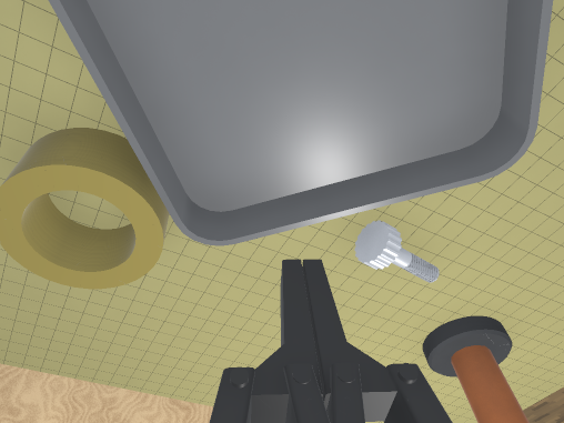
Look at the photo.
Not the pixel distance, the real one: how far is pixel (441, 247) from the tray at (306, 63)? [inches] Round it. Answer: Roughly 9 inches
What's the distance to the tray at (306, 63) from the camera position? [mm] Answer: Roughly 270 millimeters
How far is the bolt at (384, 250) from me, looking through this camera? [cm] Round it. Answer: Roughly 34 centimeters
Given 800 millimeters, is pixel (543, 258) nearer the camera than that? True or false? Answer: True
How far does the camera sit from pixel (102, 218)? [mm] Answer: Roughly 337 millimeters
